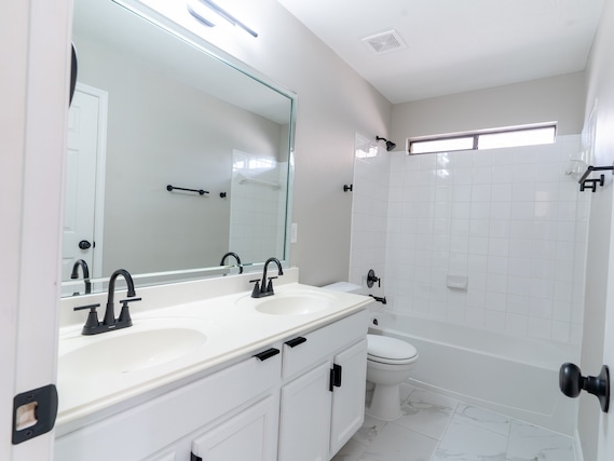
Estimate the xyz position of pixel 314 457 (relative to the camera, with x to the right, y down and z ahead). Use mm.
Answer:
(32, 973, 1371)

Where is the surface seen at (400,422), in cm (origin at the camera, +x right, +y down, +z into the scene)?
(61, 125, 208)

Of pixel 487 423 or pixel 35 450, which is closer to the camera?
pixel 35 450

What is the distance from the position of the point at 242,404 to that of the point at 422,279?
96.3 inches

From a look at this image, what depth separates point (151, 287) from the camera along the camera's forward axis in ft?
4.25

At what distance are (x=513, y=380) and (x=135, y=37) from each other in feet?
9.50

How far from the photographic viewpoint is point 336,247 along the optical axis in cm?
244

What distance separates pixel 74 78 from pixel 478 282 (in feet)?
10.0

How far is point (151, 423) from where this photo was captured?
76 cm

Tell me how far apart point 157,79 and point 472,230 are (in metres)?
2.66

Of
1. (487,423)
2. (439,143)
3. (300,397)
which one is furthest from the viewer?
(439,143)

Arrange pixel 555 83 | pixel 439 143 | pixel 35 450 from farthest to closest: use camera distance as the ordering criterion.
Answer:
pixel 439 143
pixel 555 83
pixel 35 450

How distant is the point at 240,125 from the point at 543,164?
7.89 ft

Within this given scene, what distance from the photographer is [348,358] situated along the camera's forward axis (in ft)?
5.14

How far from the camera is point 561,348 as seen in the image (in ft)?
8.07

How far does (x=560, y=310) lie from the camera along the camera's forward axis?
2499 mm

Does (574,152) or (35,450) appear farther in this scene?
(574,152)

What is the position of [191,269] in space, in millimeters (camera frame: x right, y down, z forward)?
(-547, 184, 1508)

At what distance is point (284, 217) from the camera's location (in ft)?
6.57

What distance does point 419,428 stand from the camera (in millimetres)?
2027

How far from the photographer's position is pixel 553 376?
206cm

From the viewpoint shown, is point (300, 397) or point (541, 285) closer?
point (300, 397)

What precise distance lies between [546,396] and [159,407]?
2.40 metres
